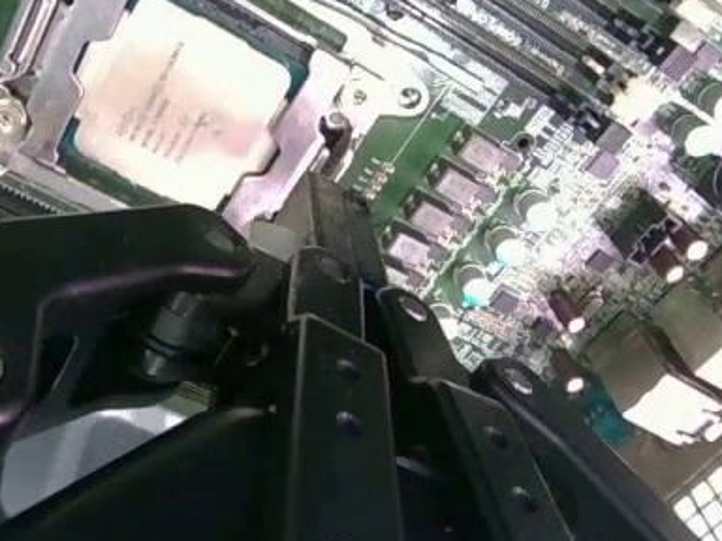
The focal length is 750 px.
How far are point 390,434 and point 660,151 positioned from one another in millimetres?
145

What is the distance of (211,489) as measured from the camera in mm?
74

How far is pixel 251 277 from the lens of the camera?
0.115m

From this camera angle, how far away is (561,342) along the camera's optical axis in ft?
0.761

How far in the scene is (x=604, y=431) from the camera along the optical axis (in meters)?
0.239

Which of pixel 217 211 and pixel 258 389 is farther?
pixel 217 211

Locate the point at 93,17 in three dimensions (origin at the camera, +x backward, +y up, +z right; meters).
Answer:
(-0.159, 0.056, -0.060)

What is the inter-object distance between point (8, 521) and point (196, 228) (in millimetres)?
55

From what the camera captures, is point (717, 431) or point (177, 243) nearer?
point (177, 243)

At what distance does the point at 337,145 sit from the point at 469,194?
0.036 meters

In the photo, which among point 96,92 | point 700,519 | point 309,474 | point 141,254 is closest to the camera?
point 309,474

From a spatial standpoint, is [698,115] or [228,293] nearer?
[228,293]

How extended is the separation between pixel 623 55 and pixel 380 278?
83mm

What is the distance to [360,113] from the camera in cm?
18.1

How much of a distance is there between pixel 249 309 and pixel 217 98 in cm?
7.8

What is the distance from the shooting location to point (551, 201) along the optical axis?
0.654ft

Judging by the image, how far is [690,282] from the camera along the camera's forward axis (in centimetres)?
22.0

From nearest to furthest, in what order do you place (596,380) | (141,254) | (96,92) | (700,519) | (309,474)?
(309,474)
(141,254)
(96,92)
(700,519)
(596,380)

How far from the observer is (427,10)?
173 mm

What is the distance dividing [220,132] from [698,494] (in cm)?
15.9

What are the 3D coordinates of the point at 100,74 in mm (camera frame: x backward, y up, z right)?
(-165, 45, -60)

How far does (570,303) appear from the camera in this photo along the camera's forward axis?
21.8 cm

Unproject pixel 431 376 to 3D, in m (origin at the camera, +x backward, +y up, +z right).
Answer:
(-0.110, -0.015, 0.010)
